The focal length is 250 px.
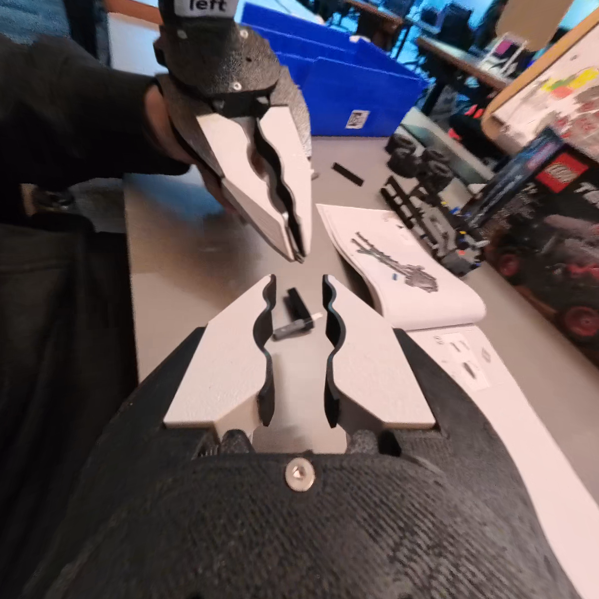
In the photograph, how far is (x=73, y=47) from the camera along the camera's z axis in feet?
0.662

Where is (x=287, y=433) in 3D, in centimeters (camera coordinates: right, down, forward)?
(-0.8, 8.7, 16.2)

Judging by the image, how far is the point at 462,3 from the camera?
13.073ft

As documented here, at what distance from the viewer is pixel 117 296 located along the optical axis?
9.32 inches

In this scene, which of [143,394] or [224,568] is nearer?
[224,568]

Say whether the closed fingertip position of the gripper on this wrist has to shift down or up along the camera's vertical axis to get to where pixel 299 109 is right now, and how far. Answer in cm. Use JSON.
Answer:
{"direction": "up", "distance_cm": 11.9}

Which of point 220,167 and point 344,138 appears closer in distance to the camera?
point 220,167

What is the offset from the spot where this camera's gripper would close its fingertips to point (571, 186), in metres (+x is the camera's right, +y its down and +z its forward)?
(0.293, -0.108, 0.118)

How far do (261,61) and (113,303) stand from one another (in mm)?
228

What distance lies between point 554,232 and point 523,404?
0.205 meters

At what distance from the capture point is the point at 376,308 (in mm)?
225

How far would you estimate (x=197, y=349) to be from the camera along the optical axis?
83 mm

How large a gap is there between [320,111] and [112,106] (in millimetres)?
303

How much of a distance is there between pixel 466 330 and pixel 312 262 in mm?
172

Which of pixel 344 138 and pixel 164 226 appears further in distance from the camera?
pixel 344 138

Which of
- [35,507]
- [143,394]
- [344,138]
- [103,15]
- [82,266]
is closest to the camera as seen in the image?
[143,394]

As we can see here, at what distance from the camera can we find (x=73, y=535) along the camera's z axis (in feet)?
0.147

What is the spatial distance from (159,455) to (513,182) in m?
0.449

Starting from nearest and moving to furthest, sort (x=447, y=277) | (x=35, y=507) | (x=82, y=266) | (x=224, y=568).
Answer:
(x=224, y=568)
(x=35, y=507)
(x=82, y=266)
(x=447, y=277)

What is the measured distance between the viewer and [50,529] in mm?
149

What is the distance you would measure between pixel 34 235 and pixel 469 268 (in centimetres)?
43.2

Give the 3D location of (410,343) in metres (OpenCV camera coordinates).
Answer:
(0.038, 0.015, 0.086)

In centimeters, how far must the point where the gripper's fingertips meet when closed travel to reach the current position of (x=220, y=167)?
8.2

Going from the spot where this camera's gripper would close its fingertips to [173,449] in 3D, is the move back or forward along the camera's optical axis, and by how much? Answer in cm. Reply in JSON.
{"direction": "back", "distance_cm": 9.6}

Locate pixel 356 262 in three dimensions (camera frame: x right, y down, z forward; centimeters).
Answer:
(5.8, -3.7, 25.4)

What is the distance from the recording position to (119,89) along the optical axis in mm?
199

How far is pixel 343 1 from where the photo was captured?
100.59 inches
